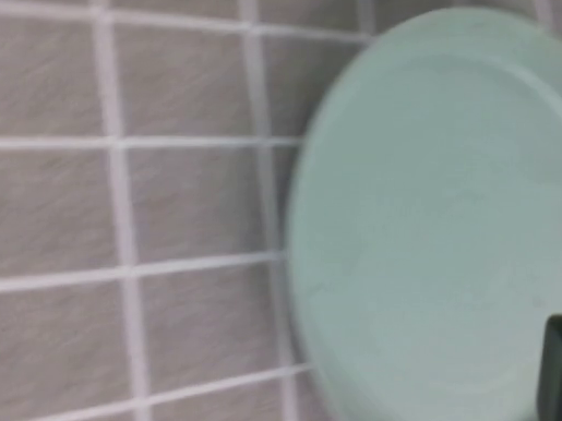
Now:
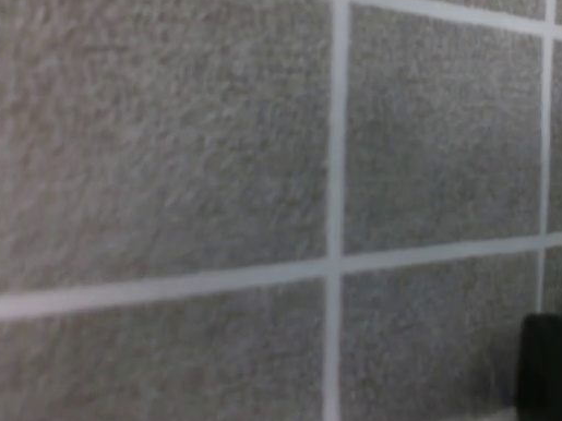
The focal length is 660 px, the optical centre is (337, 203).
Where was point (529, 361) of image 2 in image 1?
on the gripper
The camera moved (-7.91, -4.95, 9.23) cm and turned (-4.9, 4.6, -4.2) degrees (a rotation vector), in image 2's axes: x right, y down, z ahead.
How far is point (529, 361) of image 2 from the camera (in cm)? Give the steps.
In image 1: it moves with the camera, so can't triangulate
Estimated depth ≈ 10.5 cm
